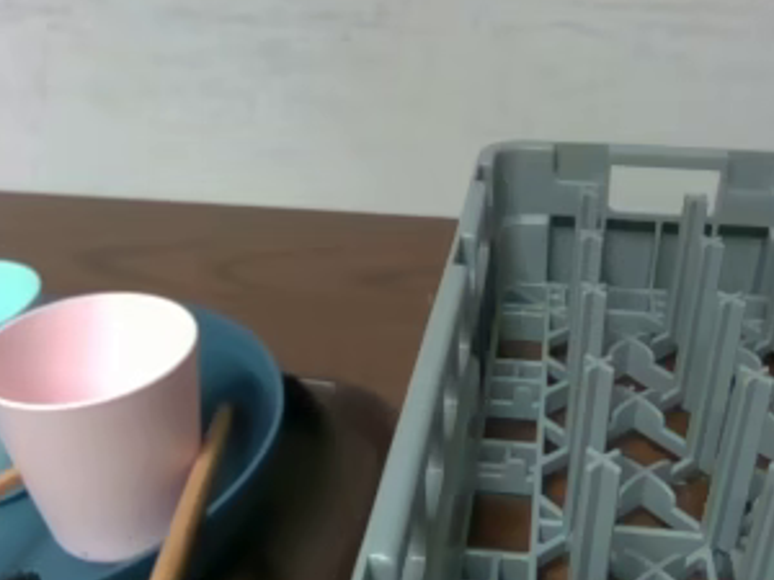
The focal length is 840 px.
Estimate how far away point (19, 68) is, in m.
0.616
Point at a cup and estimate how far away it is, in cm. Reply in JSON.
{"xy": [89, 367], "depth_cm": 32.8}
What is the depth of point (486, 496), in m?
0.355
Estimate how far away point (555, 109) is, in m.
0.577
